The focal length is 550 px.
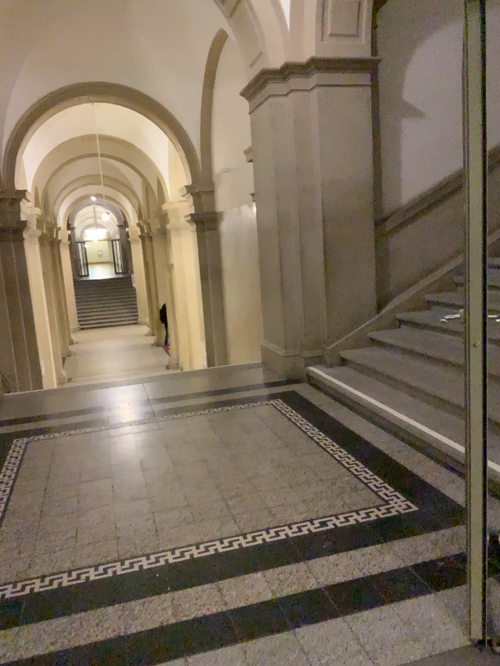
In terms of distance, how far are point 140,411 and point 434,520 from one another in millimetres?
2826

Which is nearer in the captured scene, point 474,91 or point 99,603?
point 474,91

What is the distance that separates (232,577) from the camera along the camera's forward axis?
2.39 meters

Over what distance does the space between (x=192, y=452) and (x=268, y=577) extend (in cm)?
156

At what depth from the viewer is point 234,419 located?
177 inches

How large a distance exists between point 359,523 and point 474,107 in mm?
1998

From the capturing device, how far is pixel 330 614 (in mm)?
2135

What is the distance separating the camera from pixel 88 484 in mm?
3445

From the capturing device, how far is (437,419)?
3.81m

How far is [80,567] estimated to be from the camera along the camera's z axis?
2543mm

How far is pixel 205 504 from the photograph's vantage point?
3.07m

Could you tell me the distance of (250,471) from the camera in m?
3.49

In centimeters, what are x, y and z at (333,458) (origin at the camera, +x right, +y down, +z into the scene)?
(55, 86, 360)

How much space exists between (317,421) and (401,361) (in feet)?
3.33

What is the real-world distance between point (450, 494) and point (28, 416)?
3.63 meters

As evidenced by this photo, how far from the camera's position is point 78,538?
2.80 metres

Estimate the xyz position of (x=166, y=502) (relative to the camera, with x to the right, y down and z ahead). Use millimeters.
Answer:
(-465, 999, 3133)

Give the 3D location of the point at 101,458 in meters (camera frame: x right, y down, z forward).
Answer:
(-1.02, 0.92, 3.85)

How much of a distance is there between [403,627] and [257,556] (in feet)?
2.42
